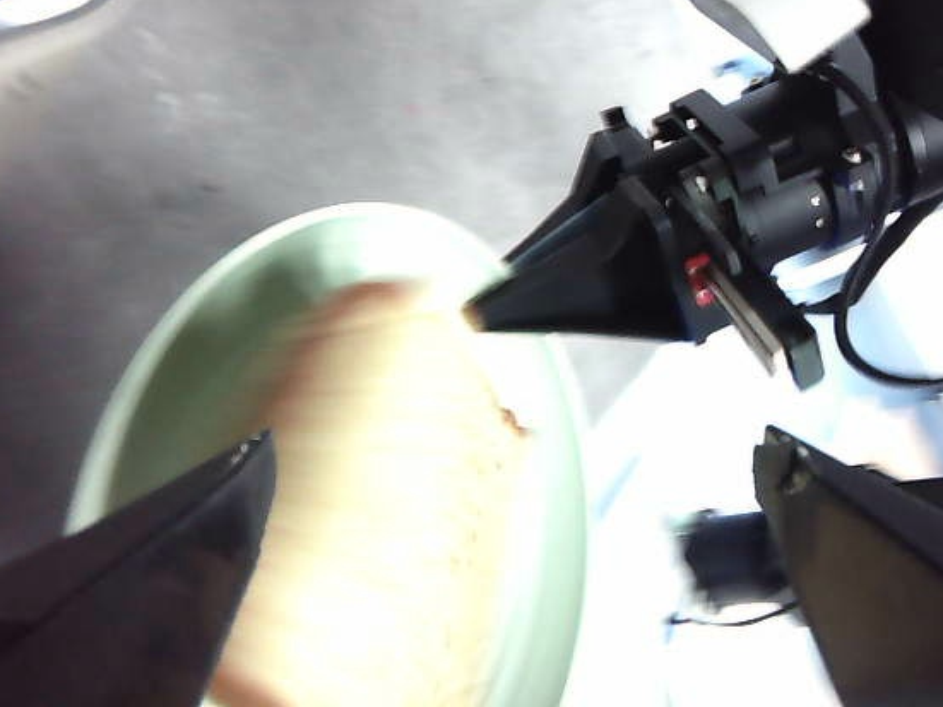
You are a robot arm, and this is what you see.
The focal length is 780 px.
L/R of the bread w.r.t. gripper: left
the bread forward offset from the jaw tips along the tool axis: 6.7 cm
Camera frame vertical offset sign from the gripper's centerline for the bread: down
